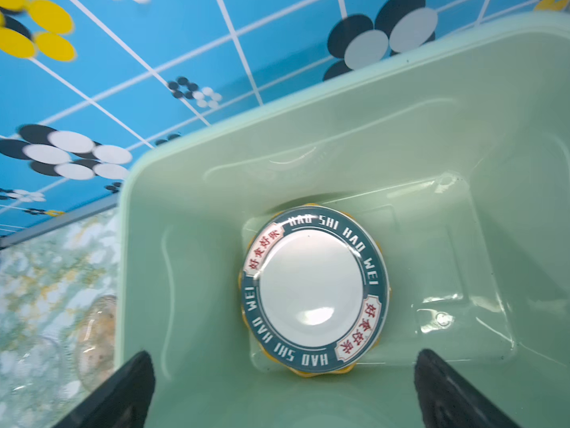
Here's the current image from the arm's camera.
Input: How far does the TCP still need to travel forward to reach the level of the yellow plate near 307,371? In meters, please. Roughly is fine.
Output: 0.13
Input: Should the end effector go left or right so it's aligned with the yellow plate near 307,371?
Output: right
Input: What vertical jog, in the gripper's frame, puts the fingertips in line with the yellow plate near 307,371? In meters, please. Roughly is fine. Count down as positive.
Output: +0.19
